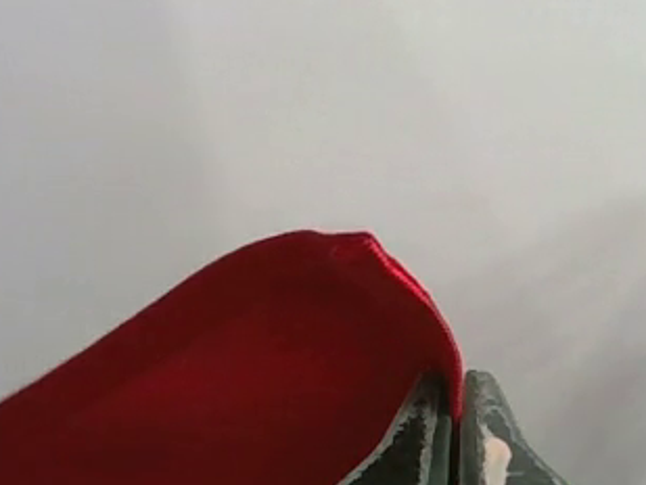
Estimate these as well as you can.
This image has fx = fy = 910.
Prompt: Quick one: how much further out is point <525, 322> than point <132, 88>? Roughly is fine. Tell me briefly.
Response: Estimated 13 cm.

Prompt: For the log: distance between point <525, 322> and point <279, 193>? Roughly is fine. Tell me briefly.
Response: About 30 cm apart.

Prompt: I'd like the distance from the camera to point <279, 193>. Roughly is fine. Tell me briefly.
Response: Maybe 87 cm.

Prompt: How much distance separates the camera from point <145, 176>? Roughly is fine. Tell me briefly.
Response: Roughly 85 cm.

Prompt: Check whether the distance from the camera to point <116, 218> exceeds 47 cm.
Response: yes

